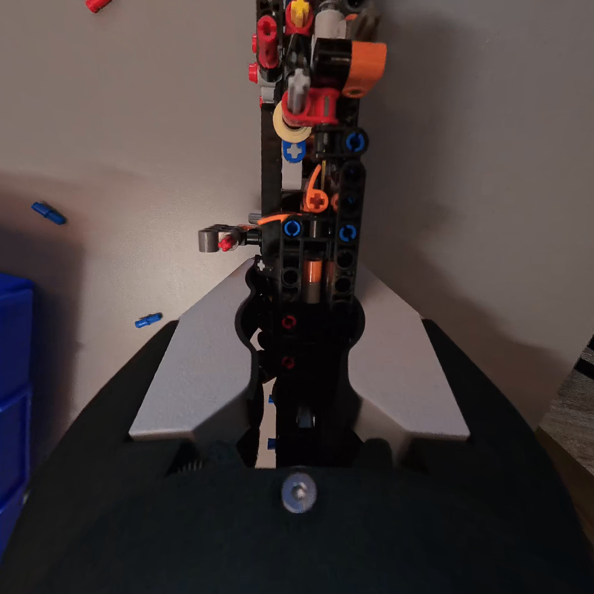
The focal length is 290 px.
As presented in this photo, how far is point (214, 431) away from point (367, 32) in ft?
0.35

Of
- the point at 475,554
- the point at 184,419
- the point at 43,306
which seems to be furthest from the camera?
the point at 43,306

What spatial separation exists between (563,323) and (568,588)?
236mm

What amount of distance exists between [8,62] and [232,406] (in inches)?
8.49

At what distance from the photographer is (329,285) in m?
0.10

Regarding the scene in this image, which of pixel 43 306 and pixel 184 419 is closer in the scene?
pixel 184 419

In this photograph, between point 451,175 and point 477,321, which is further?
point 477,321

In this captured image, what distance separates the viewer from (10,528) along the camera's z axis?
0.665 ft

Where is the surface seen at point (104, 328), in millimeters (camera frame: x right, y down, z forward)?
(-129, 20, 201)

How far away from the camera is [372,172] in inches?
6.95

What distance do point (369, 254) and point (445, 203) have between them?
0.188 feet

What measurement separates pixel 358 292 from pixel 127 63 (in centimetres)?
17.3

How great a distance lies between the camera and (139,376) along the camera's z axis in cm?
7.5

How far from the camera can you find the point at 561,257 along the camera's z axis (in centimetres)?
19.9

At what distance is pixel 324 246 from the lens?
0.10 meters

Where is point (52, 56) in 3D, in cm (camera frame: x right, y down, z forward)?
(-12.7, -12.6, 15.1)

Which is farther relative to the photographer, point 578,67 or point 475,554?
point 578,67

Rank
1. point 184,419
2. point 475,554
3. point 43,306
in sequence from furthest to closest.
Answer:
point 43,306 > point 184,419 > point 475,554

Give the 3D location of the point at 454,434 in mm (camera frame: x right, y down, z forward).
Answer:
(33, 29, 62)

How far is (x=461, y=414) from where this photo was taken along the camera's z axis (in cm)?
6.6

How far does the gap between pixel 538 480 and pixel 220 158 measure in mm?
186

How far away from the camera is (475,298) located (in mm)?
206

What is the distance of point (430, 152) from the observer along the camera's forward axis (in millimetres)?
174
